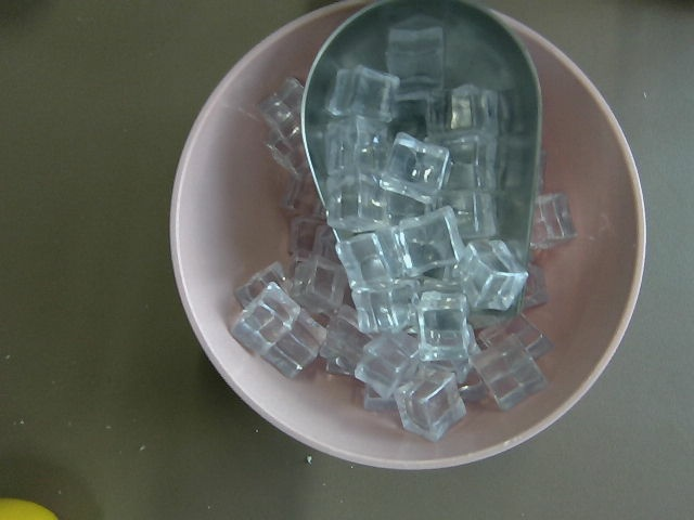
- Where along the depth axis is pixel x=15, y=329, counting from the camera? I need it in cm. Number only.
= 30.3
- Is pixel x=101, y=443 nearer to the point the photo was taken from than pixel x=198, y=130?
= no
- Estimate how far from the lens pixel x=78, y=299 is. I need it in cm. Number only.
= 30.5
